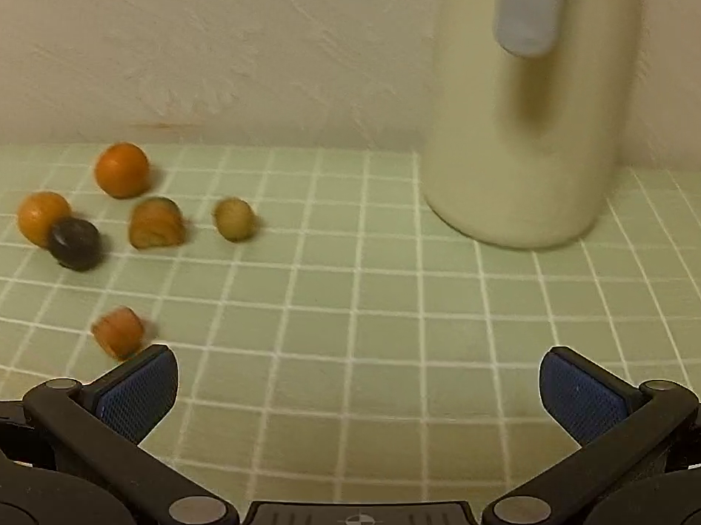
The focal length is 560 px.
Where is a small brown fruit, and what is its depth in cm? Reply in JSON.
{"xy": [157, 218], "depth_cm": 33.6}
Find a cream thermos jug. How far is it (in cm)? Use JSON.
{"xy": [539, 15], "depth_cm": 22.1}
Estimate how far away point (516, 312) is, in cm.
31.2
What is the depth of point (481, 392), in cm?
26.7
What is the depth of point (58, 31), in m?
0.422
